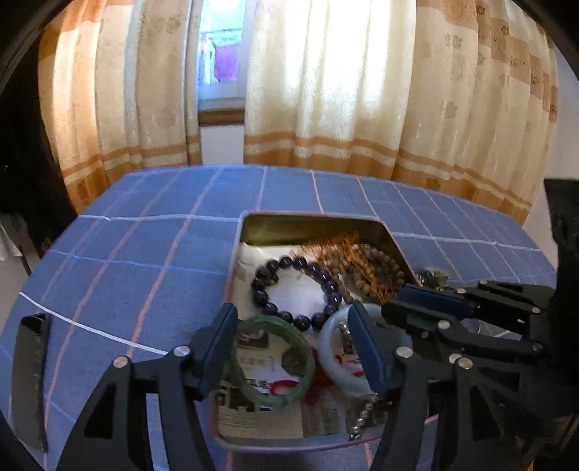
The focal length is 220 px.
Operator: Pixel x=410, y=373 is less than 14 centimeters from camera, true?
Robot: Yes.
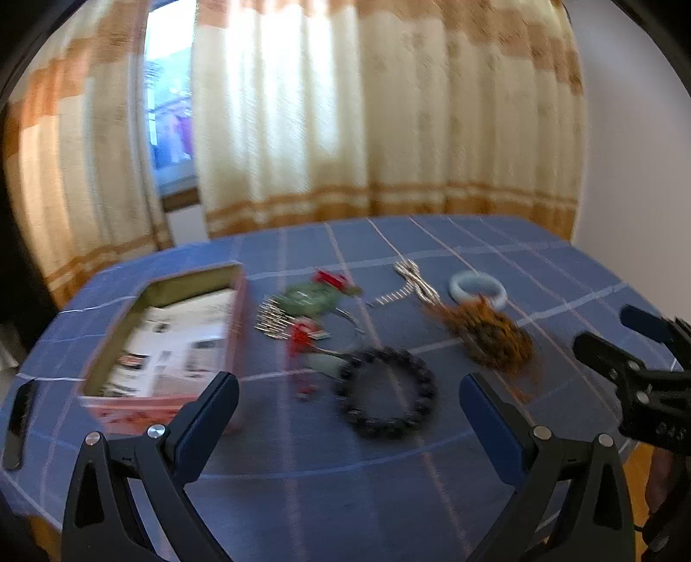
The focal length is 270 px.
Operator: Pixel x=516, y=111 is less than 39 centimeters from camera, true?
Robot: No.
